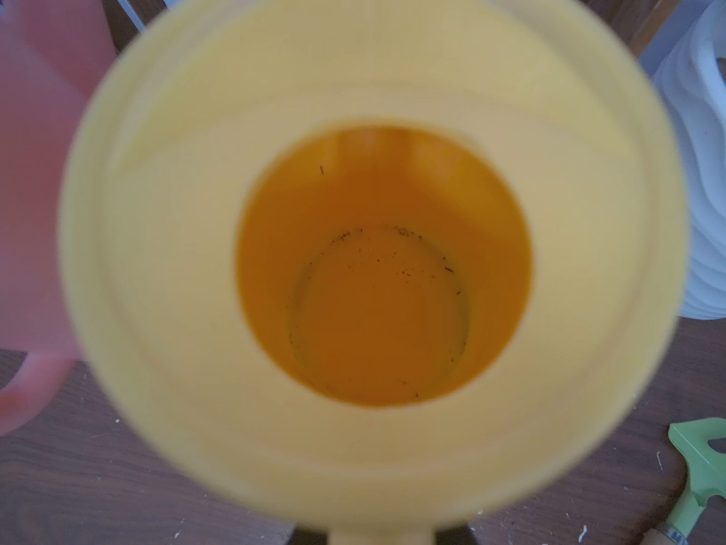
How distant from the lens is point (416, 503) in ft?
0.165

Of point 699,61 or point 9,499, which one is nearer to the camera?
point 699,61

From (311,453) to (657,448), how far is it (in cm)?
34.6

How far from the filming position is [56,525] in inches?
10.74

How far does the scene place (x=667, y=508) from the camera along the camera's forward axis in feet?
0.789

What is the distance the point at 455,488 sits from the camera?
0.166ft

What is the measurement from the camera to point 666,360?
0.898 ft

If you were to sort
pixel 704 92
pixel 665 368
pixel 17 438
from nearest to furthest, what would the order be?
pixel 704 92 < pixel 665 368 < pixel 17 438

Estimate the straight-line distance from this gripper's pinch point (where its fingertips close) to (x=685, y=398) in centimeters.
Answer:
33.3

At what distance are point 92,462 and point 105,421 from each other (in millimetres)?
33

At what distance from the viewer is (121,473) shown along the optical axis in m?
0.283

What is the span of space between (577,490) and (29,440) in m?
0.502

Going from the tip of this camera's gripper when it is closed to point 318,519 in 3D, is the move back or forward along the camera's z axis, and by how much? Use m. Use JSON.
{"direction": "back", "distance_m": 0.045}

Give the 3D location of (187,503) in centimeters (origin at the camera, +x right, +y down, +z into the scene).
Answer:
(-15.6, 19.1, 27.2)

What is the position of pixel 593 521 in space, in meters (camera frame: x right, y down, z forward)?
(0.187, 0.188, 0.243)

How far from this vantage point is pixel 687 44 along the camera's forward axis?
17.9 cm

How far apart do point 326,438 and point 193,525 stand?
30.9cm

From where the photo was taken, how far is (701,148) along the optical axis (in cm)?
17.3

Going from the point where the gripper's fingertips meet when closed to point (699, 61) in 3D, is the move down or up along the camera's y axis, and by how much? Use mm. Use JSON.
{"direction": "up", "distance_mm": 162}

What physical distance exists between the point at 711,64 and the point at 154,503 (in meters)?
0.495

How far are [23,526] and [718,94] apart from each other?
0.588 metres

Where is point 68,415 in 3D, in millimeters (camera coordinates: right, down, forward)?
(-289, 131, 302)

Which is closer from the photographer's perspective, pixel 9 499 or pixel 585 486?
pixel 585 486

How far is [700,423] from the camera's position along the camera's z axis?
9.87 inches

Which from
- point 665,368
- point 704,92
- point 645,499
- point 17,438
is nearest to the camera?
point 704,92

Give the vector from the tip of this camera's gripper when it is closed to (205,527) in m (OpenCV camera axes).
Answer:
(-0.138, 0.155, 0.170)
